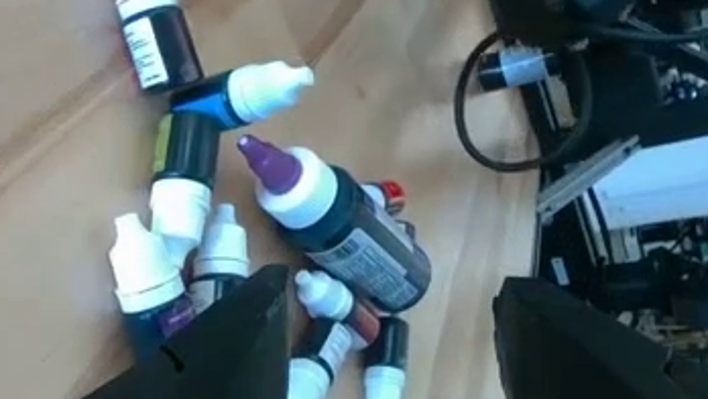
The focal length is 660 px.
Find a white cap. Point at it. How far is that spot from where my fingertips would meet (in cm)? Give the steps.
Where the fingertips would meet: pixel (400, 296), depth ≈ 11.0 cm
White cap: pixel (263, 84), depth ≈ 16.9 cm
Ahead = object depth − fingertip depth = 16.9 − 11.0 = 5.9 cm
Right of the fingertips ≈ -2.9 cm
Down from the fingertips ≈ -4.4 cm
Total distance = √(ahead² + right² + down²) = √(5.9² + (-2.9)² + (-4.4)²) = 7.9 cm
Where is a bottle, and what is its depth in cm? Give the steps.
Pixel: (314, 198)
Opposite edges: (304, 251), (358, 185)
Span in pixels = √((358 − 304)² + (251 − 185)²) = 85 px
Physical span ≈ 2.7 cm
Distance from the camera = focal length × physical span / span in pixels = 660 × 2.7 / 85 = 21.0 cm
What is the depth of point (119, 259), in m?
0.148
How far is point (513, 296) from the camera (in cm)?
9.8
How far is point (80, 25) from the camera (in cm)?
15.7
